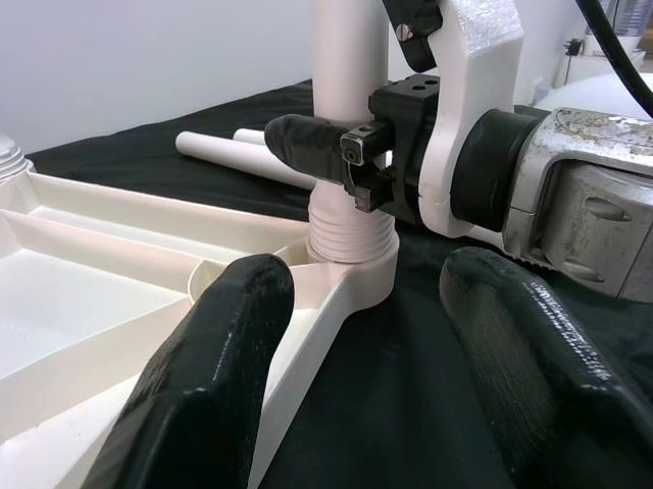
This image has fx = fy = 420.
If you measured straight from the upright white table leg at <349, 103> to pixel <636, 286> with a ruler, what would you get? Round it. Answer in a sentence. Measured point to point, the upright white table leg at <349, 103> and pixel <636, 286> are 13 centimeters apart.
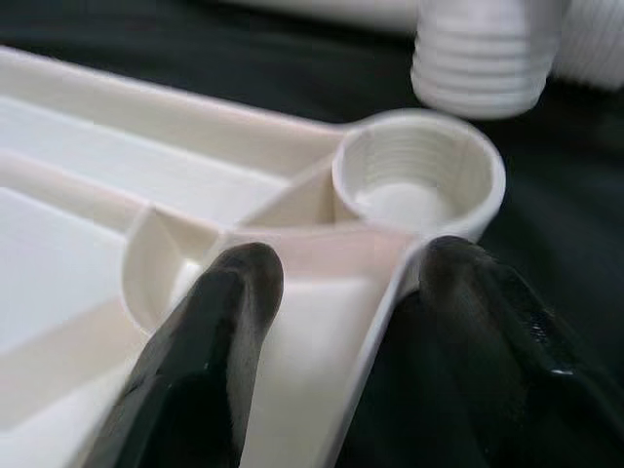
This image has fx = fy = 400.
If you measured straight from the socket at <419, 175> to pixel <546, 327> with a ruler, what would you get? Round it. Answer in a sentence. Measured point to point, the socket at <419, 175> and pixel <546, 327> are 11 centimeters apart.
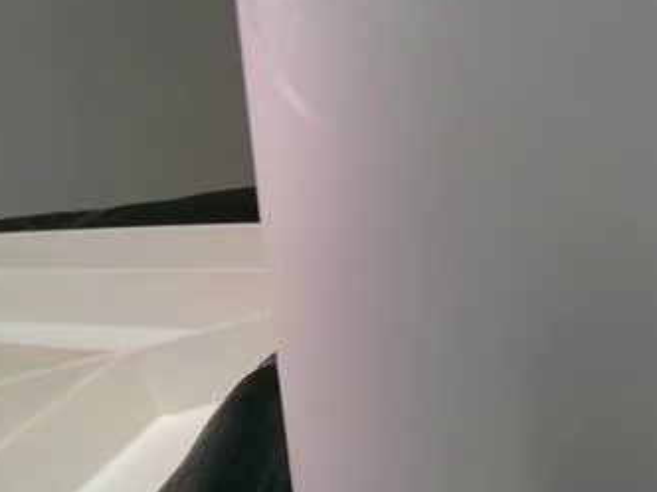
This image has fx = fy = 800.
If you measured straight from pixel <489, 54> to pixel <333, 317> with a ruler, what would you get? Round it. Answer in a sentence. Measured point to point, pixel <489, 54> and pixel <333, 317> are 2 centimeters apart.
